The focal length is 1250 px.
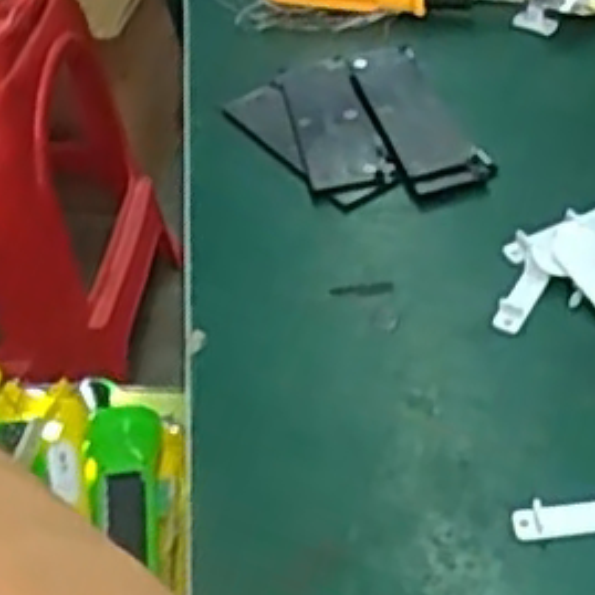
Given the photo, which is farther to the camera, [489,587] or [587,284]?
[587,284]

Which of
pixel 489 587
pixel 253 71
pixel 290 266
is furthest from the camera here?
pixel 253 71

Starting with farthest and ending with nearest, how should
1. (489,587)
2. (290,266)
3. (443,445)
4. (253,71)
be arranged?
(253,71)
(290,266)
(443,445)
(489,587)

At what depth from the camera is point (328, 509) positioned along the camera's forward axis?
15.65 inches

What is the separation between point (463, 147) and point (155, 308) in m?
1.213

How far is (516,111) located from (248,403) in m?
0.193

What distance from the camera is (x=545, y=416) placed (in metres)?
0.413

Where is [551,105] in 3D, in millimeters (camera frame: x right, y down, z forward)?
(113, -85, 549)

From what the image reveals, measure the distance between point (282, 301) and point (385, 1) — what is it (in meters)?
0.203

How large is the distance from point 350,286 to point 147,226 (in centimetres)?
117.0

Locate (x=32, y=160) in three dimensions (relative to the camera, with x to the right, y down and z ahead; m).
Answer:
(-0.268, -0.139, 1.282)

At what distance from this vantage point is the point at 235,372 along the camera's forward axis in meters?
0.448

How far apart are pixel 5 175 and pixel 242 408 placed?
2.909 ft

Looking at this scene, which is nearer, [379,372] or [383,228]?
[379,372]

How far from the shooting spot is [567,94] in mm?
553

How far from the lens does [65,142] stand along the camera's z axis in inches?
65.51

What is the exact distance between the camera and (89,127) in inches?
63.16

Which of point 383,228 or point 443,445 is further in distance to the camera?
point 383,228

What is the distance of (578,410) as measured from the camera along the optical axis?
41.4 cm

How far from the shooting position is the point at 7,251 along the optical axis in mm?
1290

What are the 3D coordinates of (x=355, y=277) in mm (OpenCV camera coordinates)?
(22, -8, 471)

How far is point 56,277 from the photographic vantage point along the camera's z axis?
133.8 centimetres

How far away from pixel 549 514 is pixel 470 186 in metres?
0.163
